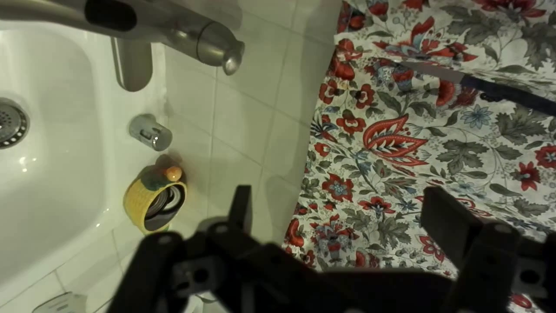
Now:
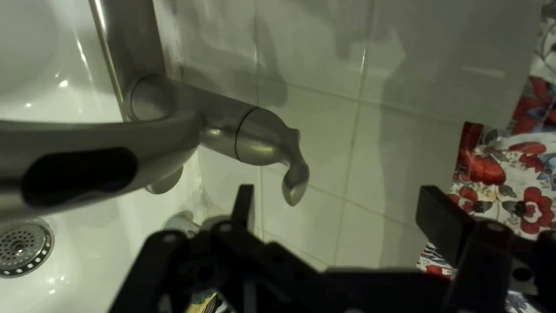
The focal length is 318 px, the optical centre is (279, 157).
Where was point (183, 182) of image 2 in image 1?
[151, 88]
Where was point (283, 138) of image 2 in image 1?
[231, 46]
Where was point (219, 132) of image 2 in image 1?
[185, 35]
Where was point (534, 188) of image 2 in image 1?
[367, 84]
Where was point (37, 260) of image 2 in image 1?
[13, 139]
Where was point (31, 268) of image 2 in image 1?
[6, 145]
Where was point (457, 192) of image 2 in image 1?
[326, 82]
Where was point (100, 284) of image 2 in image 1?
[69, 169]
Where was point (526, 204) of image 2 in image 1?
[361, 92]
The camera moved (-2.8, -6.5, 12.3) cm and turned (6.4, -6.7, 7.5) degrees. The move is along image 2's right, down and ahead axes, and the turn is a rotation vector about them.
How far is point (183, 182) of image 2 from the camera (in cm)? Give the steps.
In image 1: (151, 88)
Lens distortion: small
With the camera's turn undone = (151, 88) rotated by (-6.4, 6.7, -7.5) degrees = (189, 140)
Shift in y = 140 - 182 = -42 px
Pixels from centre = 140 - 157 = -17 px
Depth = (focal length · move down - pixels from centre · move ahead) / shift = (318 · (-6.5) - (-17) · 12.3) / (-42) = (-2067 - (-209.1)) / (-42) = -1857.9 / (-42) = 44.2 cm
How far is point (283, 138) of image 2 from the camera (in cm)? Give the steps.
In image 1: (231, 46)
Lens distortion: small
With the camera's turn undone = (231, 46) rotated by (-6.4, 6.7, -7.5) degrees = (258, 90)
Shift in y = 90 - 138 = -48 px
Pixels from centre = 90 - 157 = -67 px
Depth = (focal length · move down - pixels from centre · move ahead) / shift = (318 · (-6.5) - (-67) · 12.3) / (-48) = (-2067 - (-824.1)) / (-48) = -1242.9 / (-48) = 25.9 cm
